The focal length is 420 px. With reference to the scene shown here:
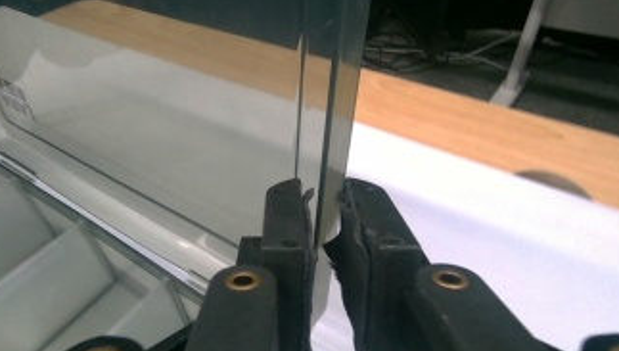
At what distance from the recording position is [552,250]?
19.9 cm

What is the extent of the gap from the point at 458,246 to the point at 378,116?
142 mm

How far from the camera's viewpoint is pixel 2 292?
0.451ft

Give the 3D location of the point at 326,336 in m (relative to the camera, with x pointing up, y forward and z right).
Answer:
(-0.065, 0.167, 0.007)

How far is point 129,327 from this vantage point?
0.418 ft

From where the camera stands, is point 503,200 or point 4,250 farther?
point 503,200

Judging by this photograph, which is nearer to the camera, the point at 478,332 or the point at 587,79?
the point at 478,332

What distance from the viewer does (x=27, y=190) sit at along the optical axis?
0.178 m

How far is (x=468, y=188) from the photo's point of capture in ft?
0.754

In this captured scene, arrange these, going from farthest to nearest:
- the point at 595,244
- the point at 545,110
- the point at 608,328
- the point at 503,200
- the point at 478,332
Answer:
the point at 545,110 > the point at 503,200 > the point at 595,244 > the point at 608,328 > the point at 478,332

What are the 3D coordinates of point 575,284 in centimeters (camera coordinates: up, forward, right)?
(-4.8, 18.6, 11.6)

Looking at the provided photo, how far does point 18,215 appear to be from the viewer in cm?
18.2

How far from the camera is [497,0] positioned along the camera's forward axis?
5.460ft

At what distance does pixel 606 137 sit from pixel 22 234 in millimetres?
359

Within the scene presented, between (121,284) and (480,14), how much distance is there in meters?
1.899

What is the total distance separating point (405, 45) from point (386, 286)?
6.297 ft

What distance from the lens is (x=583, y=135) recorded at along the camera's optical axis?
0.296 m
